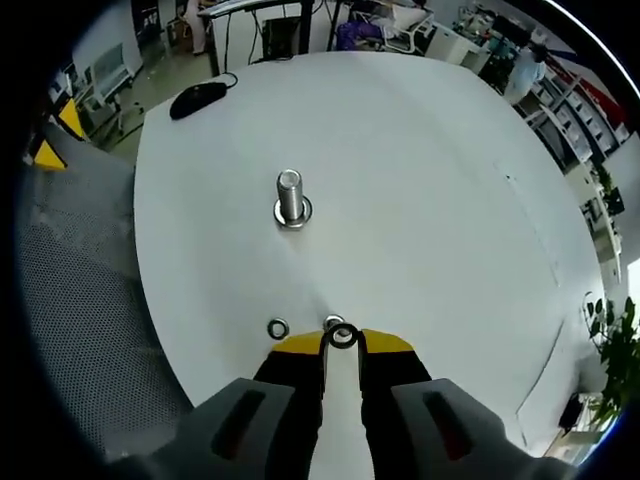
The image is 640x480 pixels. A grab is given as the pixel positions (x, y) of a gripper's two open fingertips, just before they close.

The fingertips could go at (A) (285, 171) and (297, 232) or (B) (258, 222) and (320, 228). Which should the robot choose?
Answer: A

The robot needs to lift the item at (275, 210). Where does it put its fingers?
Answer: [[267, 203], [314, 198]]

